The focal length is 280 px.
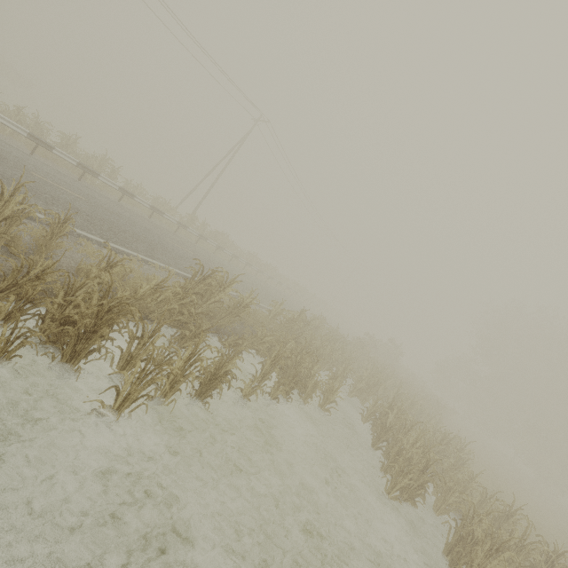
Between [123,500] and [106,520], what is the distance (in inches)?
12.9

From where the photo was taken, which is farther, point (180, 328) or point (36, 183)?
point (36, 183)

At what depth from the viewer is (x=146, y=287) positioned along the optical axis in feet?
20.2

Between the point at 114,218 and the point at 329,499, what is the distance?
480 inches

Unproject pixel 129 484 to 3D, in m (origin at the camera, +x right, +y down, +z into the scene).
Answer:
(-2.25, 2.90, 4.12)

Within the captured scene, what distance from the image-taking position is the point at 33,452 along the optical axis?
3.68 meters

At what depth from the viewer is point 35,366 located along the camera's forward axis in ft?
15.4

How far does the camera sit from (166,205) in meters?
20.9

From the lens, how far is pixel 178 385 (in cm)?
515

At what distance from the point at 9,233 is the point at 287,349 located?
25.6 ft

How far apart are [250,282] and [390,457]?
47.7 feet

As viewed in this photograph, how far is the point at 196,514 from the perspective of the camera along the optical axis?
14.4 feet

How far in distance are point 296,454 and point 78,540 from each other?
17.2 ft

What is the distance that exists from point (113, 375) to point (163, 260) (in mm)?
7068

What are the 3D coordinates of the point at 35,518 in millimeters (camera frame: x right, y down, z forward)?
(-2760, 2602, 3148)

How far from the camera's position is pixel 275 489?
5.96m

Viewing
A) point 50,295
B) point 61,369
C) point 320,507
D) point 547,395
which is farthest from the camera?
point 547,395

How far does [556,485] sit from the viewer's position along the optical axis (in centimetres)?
2544

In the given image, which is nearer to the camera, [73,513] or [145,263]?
[73,513]

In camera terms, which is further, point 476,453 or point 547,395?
point 547,395

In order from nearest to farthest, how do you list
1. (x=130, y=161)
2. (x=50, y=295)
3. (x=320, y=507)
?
(x=50, y=295)
(x=320, y=507)
(x=130, y=161)
